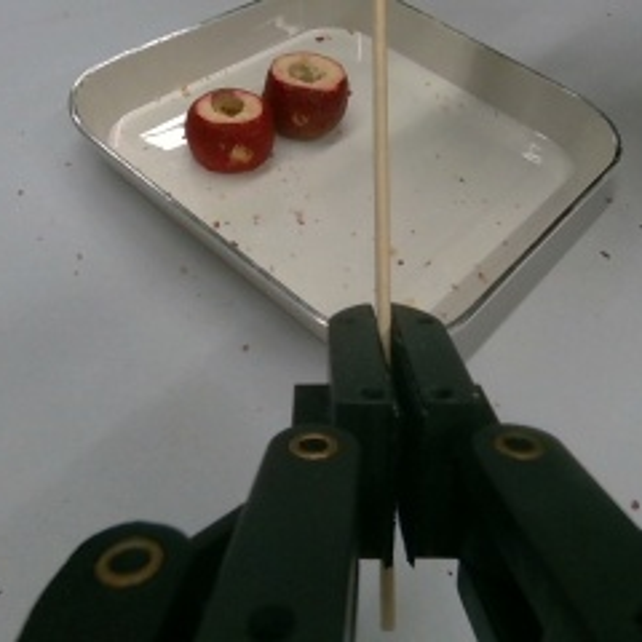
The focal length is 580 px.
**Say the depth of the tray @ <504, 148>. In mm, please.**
The camera is 221mm from the tray @ <504, 148>.

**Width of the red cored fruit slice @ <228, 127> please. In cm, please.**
Around 2.8cm, I'd say.

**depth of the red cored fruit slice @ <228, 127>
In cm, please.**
About 18.1cm.

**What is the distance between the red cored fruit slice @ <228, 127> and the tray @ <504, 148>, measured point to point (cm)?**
approx 10.7cm

